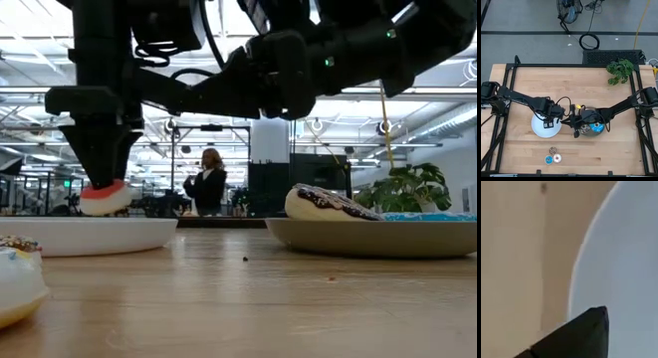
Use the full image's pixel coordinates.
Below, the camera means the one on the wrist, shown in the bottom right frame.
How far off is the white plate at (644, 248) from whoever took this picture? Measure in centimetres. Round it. Around 15 centimetres
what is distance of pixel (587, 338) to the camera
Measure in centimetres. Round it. Around 9 centimetres
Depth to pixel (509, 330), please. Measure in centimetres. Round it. Around 21 centimetres
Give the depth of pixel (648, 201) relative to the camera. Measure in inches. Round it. Around 6 inches
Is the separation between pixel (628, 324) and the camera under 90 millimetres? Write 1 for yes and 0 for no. 0
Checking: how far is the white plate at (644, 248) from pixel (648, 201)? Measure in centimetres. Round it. Around 2 centimetres
